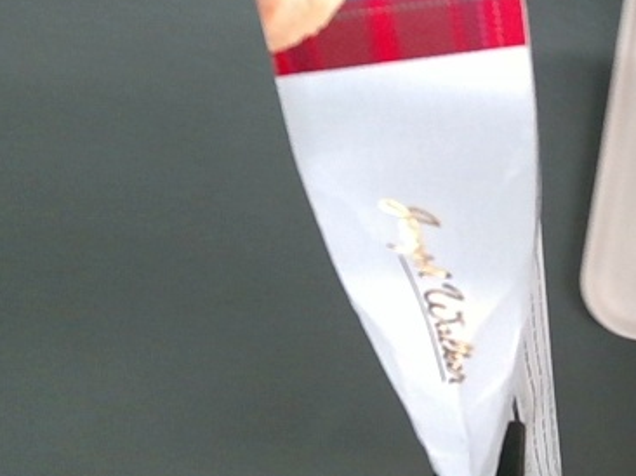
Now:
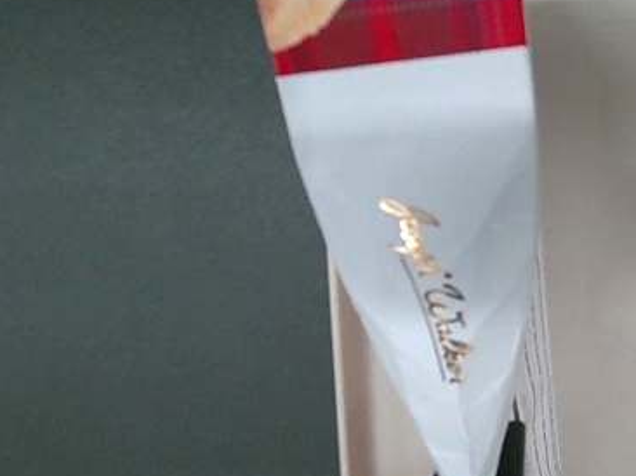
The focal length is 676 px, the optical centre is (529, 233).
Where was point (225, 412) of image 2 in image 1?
hidden
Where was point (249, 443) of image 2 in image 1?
hidden
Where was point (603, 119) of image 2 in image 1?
out of view
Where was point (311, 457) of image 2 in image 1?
[560, 216]
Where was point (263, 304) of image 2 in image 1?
[549, 101]
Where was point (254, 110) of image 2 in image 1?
out of view
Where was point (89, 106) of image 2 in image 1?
out of view
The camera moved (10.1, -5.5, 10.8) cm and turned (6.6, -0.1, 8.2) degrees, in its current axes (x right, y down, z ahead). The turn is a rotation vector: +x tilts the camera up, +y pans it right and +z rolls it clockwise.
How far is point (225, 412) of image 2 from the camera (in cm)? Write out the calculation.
Same point in image 1: hidden, so can't triangulate
Depth by eye: about 25.3 cm
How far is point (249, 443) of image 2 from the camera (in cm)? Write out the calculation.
Same point in image 1: hidden, so can't triangulate
Depth by eye: about 25.4 cm
